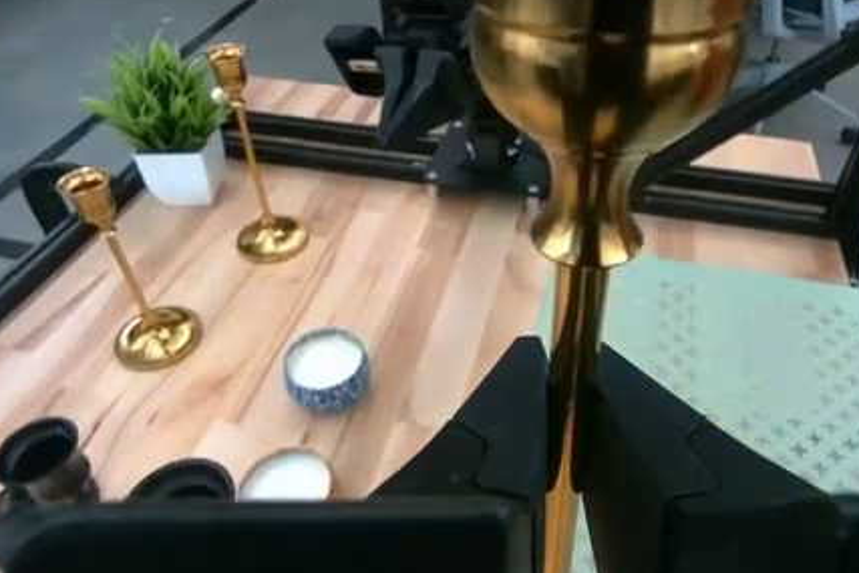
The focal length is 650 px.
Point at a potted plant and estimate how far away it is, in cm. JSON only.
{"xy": [163, 111], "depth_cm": 62.4}
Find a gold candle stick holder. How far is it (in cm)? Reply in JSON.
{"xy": [159, 336], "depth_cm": 55.2}
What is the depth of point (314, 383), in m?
0.494
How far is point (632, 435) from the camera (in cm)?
7.1
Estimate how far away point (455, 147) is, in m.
0.728
